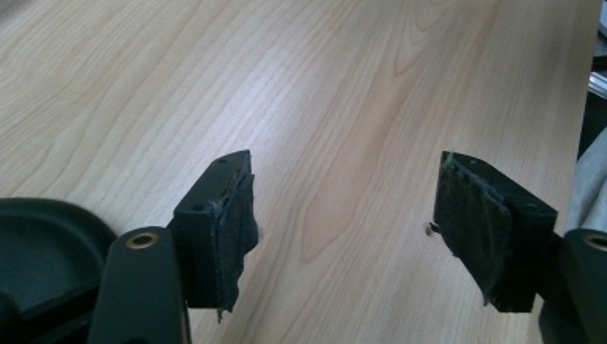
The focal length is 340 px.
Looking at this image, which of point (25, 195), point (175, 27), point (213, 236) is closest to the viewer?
point (213, 236)

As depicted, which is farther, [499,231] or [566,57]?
[566,57]

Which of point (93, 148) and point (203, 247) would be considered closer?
point (203, 247)

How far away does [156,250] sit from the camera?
0.067 meters

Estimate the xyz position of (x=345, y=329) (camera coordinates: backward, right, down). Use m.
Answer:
(-0.154, 0.019, 0.071)

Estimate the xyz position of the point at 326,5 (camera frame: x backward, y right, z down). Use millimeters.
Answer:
(-223, 15, -110)

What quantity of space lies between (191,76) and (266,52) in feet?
0.150

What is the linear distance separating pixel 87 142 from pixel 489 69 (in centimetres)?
24.5

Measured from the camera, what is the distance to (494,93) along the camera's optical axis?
0.221 metres

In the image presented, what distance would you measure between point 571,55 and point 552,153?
9.3cm

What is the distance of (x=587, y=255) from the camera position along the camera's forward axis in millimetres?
61

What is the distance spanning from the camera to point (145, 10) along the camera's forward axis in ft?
0.649

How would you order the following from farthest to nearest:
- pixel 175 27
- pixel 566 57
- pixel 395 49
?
pixel 566 57 > pixel 395 49 > pixel 175 27

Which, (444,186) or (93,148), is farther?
(93,148)

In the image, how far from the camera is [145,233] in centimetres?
7.3

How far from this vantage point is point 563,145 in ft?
0.709

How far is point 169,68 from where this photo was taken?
0.612 feet

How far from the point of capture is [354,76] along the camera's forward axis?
0.206 metres

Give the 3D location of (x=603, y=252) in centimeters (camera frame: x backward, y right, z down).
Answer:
(-6.1, 5.6, 1.5)

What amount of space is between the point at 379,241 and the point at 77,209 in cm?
13.5

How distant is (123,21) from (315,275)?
0.570 feet

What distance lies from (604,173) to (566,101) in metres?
0.054

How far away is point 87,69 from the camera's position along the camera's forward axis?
0.178 m
